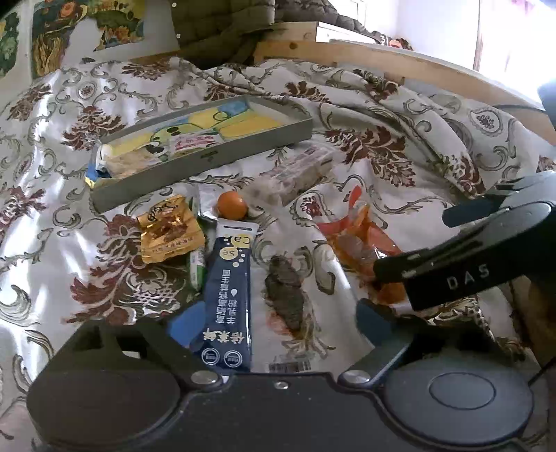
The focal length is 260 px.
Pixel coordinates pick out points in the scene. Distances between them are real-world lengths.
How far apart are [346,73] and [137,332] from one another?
56.9 centimetres

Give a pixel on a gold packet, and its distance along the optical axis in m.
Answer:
(170, 233), 0.238 m

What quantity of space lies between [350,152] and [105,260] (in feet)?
1.16

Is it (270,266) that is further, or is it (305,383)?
(270,266)

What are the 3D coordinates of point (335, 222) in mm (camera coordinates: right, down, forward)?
(55, -18, 258)

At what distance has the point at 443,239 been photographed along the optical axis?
0.764 feet

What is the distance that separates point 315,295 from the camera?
194 mm

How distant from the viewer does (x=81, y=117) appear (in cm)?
42.5

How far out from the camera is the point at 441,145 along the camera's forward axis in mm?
314

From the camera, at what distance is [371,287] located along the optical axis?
193 mm

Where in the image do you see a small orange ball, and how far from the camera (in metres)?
(232, 204), 0.268 metres

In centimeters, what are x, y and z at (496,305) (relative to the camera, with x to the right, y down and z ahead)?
(20.1, 6.1, 17.6)

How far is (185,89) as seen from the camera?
59.9cm

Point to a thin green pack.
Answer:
(197, 267)

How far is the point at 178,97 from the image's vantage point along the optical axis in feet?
1.88

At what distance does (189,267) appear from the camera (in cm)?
21.6

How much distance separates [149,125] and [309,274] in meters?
0.47

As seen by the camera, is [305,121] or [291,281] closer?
[291,281]

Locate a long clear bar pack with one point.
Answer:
(299, 172)

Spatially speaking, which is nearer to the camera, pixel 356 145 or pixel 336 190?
pixel 336 190

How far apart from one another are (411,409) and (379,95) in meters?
0.50

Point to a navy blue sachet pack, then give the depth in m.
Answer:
(229,295), 0.191 m
